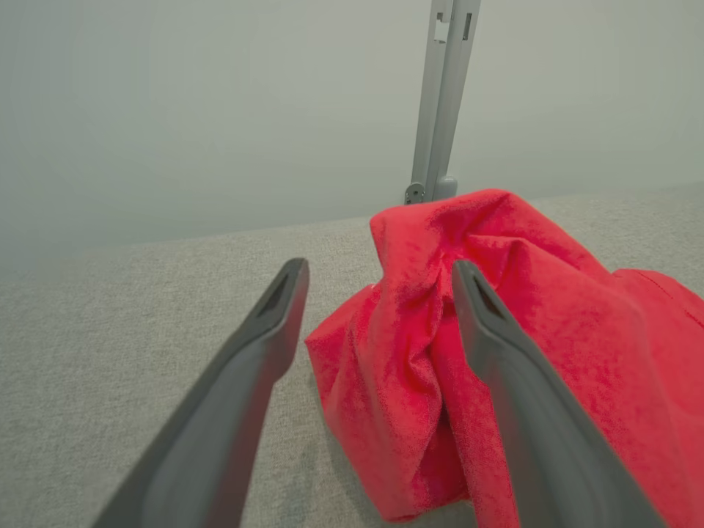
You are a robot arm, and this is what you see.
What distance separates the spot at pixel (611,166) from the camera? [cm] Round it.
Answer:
69 centimetres.
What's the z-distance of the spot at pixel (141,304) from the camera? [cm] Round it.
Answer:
25 centimetres.
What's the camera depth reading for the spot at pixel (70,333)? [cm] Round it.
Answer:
23 centimetres.
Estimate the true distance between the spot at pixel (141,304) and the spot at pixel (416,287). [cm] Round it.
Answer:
21 centimetres.
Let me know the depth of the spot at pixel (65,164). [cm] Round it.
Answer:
51 centimetres.
